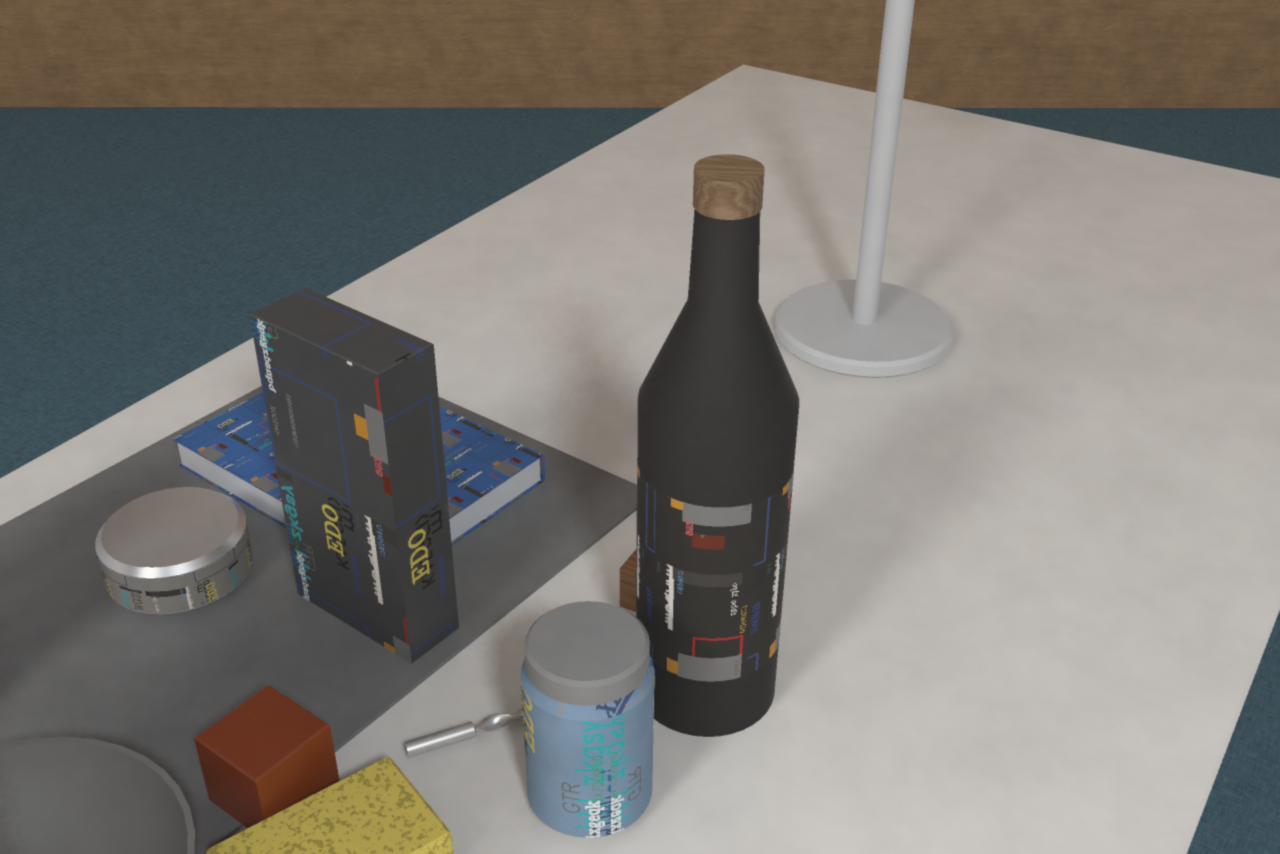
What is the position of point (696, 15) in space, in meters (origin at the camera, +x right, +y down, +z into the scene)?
(0.141, -1.026, 3.370)

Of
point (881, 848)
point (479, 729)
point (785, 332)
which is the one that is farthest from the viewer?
point (785, 332)

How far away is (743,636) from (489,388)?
0.382 m

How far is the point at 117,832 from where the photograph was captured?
630 millimetres

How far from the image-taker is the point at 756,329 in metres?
0.601

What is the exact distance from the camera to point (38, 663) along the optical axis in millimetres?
744

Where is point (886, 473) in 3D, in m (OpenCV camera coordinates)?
(0.165, 0.031, 0.905)

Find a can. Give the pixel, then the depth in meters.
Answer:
(174, 550), 0.772 meters

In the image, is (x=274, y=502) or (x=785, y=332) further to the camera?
(x=785, y=332)

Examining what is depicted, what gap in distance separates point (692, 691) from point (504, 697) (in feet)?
0.354

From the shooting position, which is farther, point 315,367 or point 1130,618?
point 1130,618

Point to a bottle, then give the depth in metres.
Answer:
[716,474], 0.613 metres

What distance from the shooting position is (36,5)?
10.921 feet

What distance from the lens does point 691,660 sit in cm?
67.8

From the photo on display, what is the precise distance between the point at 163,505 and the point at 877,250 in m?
0.536

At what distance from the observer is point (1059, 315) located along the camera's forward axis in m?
1.090

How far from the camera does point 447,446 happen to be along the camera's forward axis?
2.905 feet

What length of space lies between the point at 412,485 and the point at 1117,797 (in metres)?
0.388

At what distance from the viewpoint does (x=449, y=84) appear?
345.7 centimetres
